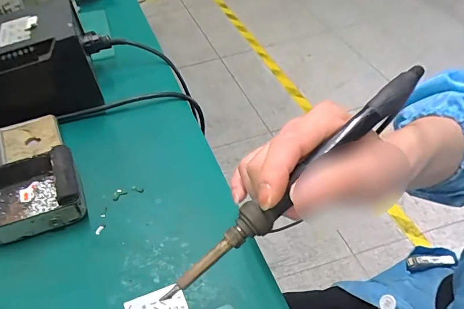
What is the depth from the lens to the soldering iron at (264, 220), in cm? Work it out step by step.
Edges: (162, 297), (417, 84)
Physical size across the view ≈ 20.2 cm
Apparent size = √((417 − 162)² + (297 − 84)²) = 332 px
Focal length ≈ 370 px
Depth = focal length × physical size / apparent size = 370 × 20.2 / 332 = 22.5 cm
